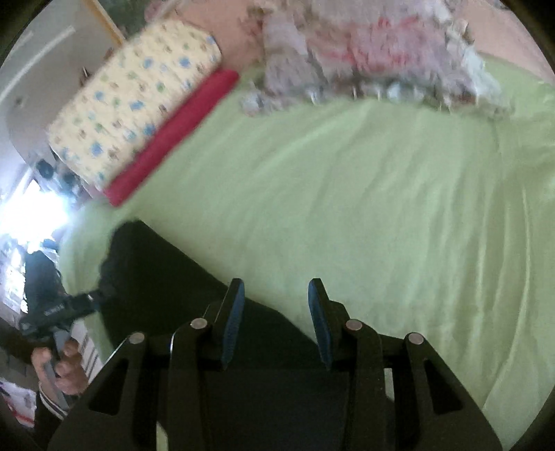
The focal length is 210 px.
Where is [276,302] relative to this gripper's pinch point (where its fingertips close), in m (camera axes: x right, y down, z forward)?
(0.000, 0.022, 0.032)

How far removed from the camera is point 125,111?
34.5cm

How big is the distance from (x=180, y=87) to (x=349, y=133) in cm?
43.8

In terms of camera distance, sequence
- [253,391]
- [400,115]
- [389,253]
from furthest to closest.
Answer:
1. [400,115]
2. [389,253]
3. [253,391]

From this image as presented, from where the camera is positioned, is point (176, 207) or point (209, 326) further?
point (176, 207)

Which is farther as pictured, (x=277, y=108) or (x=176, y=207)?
(x=277, y=108)

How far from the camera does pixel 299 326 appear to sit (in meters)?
0.145

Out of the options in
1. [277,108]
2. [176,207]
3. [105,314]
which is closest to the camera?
[105,314]

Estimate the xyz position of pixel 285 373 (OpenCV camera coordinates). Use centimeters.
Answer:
(0.7, 8.9, 11.0)

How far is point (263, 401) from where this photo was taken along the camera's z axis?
99 millimetres

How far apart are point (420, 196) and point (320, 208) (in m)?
0.093

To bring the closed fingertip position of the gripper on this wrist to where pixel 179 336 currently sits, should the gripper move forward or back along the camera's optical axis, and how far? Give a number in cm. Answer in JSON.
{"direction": "back", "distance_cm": 6.3}

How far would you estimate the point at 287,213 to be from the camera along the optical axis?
0.664ft

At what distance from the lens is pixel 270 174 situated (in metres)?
0.241

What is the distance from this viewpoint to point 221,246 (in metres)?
0.215

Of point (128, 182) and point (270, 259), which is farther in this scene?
point (128, 182)

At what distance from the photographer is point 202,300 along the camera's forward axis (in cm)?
15.9

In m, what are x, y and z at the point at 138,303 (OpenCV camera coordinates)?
(-0.134, 0.074, 0.169)

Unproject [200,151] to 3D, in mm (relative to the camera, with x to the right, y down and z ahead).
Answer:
(-137, -140, 356)

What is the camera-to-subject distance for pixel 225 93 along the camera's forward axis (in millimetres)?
450

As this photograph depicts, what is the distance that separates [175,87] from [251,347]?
1.816 feet

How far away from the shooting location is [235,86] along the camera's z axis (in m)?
0.463

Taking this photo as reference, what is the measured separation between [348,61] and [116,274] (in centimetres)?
42.5

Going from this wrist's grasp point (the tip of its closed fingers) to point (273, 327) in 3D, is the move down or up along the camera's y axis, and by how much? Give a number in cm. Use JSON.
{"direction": "down", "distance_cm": 3.0}

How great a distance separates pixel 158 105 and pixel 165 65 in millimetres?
127

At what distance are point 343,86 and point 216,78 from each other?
36.7 cm

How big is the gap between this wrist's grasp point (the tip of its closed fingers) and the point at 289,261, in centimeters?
4.9
